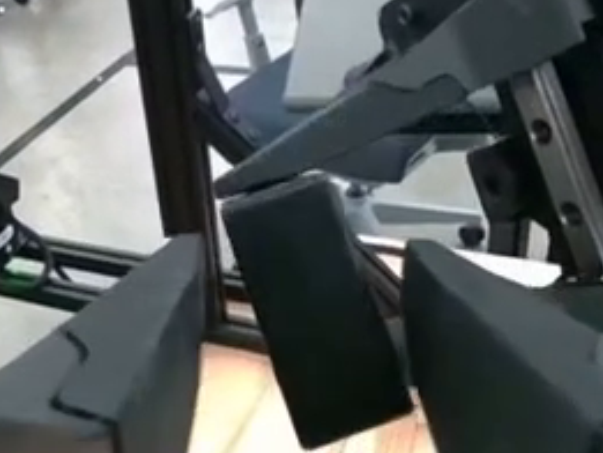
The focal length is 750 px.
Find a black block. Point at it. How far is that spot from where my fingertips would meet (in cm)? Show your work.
Where the fingertips would meet: at (306, 267), depth ≈ 10.9 cm
Black block: at (308, 308), depth ≈ 13.6 cm
Ahead = object depth − fingertip depth = 13.6 − 10.9 = 2.7 cm
Right of the fingertips ≈ 0.3 cm
Down from the fingertips ≈ 1.2 cm
Straight-line distance = √(ahead² + right² + down²) = √(2.7² + 0.3² + 1.2²) = 3.0 cm
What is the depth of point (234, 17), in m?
1.994
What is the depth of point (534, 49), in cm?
15.2
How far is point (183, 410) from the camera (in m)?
0.089
